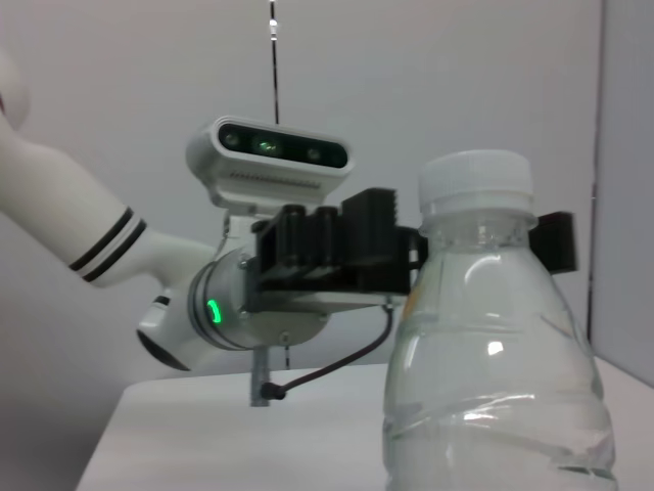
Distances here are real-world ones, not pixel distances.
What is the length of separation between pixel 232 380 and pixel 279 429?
0.150 meters

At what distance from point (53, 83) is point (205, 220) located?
0.716 ft

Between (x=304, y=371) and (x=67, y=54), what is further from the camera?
(x=304, y=371)

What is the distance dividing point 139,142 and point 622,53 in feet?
1.867

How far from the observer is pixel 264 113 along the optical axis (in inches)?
28.84

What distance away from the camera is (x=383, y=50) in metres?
0.742

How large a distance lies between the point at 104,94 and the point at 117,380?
0.328 meters

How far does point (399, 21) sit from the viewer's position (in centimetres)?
73.9

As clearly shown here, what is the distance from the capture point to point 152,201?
2.334 feet

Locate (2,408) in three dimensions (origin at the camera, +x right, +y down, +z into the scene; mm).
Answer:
(-372, 181, 701)

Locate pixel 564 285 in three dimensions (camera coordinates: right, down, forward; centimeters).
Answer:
(30.3, 5.1, 81.6)

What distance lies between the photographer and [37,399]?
70.9 centimetres

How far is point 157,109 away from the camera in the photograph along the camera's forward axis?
70.4 cm

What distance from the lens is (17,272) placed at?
2.254 feet

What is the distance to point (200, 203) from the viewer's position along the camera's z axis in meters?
0.727

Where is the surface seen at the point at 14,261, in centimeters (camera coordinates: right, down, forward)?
(-35.0, 1.6, 68.5)

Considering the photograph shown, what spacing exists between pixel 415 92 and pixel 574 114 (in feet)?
0.674

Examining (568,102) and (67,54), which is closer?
(67,54)

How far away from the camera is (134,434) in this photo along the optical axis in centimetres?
61.0
